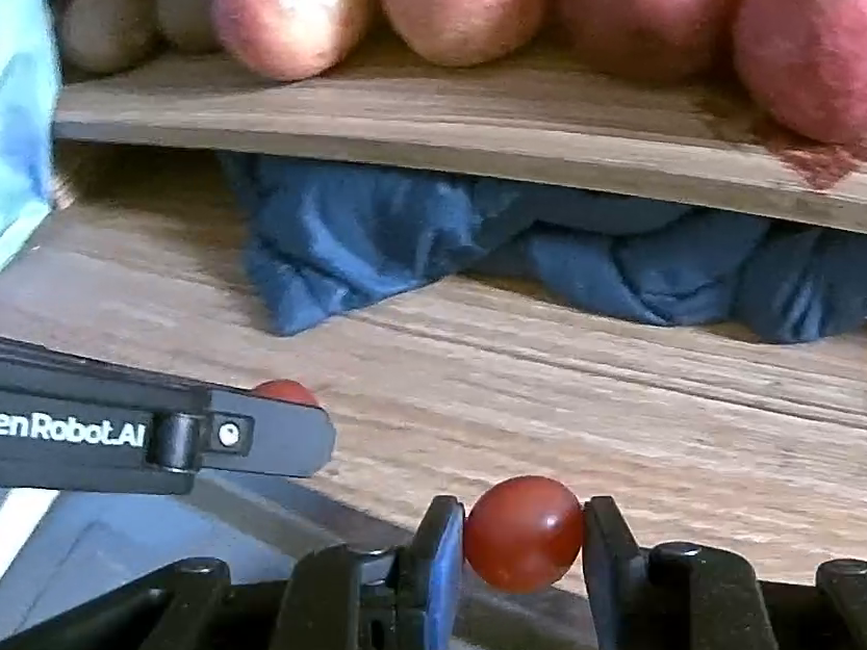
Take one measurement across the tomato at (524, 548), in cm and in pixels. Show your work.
True size: about 2.1 cm
Edges: (524, 476), (524, 592)
Size in pixels = 592 - 476 = 116 px
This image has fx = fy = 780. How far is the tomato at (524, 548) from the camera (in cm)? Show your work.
Distance = focal length * true size / size in pixels = 780 * 2.1 / 116 = 14.1 cm
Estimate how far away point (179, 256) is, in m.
0.35
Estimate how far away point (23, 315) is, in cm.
33.7
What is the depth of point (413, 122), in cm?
26.7
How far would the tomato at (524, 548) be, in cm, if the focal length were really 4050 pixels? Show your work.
Distance = focal length * true size / size in pixels = 4050 * 2.1 / 116 = 73.3 cm
